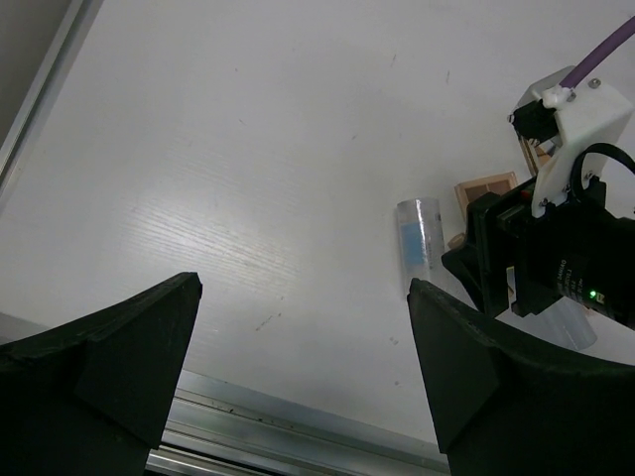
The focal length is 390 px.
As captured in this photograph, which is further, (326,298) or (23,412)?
(326,298)

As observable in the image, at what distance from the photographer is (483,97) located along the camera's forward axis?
435 millimetres

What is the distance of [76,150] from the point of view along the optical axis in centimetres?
37.0

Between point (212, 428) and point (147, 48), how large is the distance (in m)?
0.379

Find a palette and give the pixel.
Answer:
(485, 187)

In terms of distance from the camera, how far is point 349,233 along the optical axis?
0.393 metres

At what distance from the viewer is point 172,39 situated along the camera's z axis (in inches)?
15.69

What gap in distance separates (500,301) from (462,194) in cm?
15.4

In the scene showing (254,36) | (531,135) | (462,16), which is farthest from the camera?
(462,16)

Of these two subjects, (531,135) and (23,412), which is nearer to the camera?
(23,412)

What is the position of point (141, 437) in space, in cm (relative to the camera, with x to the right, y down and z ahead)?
(-4.8, 5.3, 10.4)

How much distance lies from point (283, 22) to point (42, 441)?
443 millimetres

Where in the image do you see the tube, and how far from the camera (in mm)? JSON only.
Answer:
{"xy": [419, 240], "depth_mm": 365}

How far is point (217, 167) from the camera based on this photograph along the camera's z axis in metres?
0.385

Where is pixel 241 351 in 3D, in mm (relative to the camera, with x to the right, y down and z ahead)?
(-71, 103, 365)

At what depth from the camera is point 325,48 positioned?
1.376 ft

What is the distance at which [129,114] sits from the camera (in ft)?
1.252

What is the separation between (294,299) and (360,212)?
0.110 meters

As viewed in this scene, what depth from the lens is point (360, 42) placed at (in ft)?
1.397
